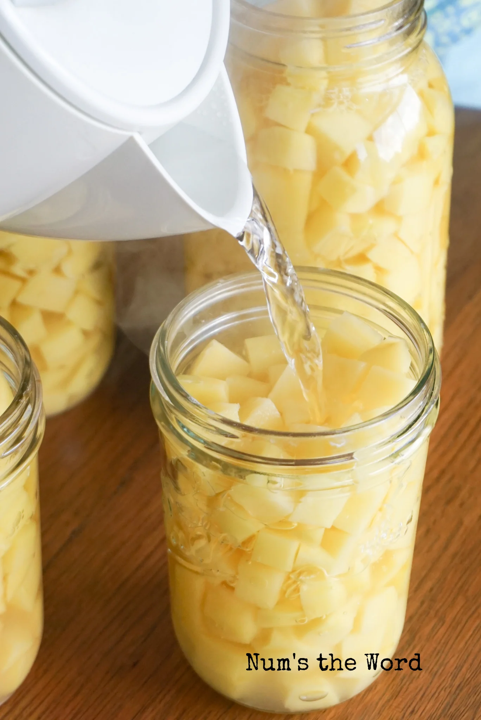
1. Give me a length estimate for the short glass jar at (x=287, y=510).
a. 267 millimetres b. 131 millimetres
b. 131 millimetres
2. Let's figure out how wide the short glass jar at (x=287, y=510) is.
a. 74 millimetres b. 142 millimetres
a. 74 millimetres
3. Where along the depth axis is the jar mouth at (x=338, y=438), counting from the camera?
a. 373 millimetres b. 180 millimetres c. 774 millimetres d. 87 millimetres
a. 373 millimetres
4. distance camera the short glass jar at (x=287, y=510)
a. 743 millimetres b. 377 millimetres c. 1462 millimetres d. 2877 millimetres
b. 377 millimetres
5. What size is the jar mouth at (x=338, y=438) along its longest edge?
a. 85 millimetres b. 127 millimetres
a. 85 millimetres
